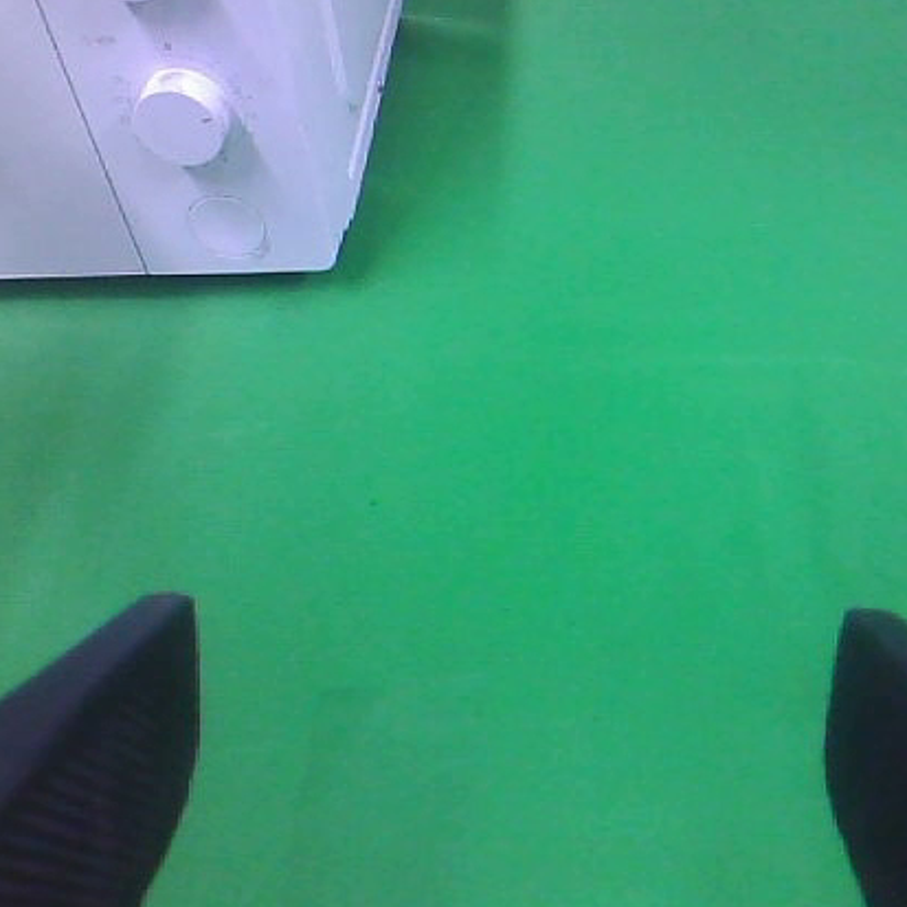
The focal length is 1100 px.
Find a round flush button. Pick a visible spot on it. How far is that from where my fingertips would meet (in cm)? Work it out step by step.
Where the fingertips would meet: pixel (526, 677), depth ≈ 12.0 cm
Round flush button: pixel (227, 225), depth ≈ 50.6 cm
Forward = object depth - fingertip depth = 50.6 - 12.0 = 38.6 cm
Right of the fingertips ≈ -13.7 cm
Down from the fingertips ≈ -10.8 cm
Total distance = sqrt(forward^2 + right^2 + down^2) = sqrt(38.6^2 + (-13.7)^2 + (-10.8)^2) = 42.4 cm
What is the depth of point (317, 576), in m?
0.432
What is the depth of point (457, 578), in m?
0.428
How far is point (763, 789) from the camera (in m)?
0.365
